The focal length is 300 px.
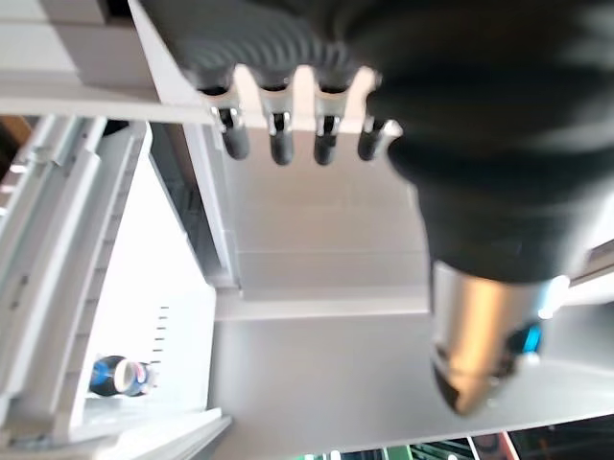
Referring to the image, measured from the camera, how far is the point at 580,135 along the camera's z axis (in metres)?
0.05

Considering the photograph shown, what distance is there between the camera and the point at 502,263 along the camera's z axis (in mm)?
71

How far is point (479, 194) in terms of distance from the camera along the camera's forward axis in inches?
2.39

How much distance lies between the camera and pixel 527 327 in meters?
0.09

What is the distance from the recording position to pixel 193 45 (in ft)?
0.24

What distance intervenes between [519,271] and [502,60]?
0.05 metres

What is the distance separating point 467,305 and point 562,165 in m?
0.04

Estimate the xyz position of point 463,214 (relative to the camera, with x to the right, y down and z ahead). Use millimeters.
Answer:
(33, -7, 66)

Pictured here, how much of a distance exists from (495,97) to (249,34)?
55 mm

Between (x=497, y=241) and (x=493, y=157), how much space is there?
0.02 meters

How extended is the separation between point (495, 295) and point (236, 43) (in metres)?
0.09

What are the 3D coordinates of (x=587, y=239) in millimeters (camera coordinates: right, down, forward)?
(61, -2, 67)

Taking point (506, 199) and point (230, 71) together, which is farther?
point (230, 71)

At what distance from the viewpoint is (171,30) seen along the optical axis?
0.07 m

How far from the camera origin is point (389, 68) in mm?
58

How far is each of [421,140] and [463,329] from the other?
0.06 meters

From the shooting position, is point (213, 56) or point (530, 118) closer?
point (530, 118)

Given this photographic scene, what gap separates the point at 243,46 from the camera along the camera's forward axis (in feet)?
0.24

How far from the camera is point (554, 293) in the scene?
7.8 cm

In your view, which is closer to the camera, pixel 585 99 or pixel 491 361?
pixel 585 99

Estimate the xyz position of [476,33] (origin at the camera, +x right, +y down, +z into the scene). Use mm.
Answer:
(25, -33, 46)
